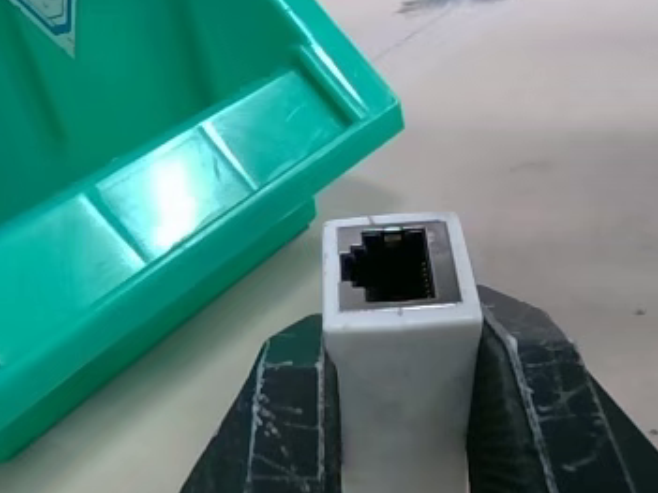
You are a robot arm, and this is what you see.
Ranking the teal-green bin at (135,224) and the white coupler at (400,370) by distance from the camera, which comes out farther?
The teal-green bin is the farther one.
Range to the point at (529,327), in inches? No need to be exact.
The depth is 3 inches.
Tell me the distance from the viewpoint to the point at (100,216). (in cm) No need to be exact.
Approximately 14 centimetres.
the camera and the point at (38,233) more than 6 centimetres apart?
yep
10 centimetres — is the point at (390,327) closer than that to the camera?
yep
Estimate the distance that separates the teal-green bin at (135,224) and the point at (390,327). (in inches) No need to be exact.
3 inches
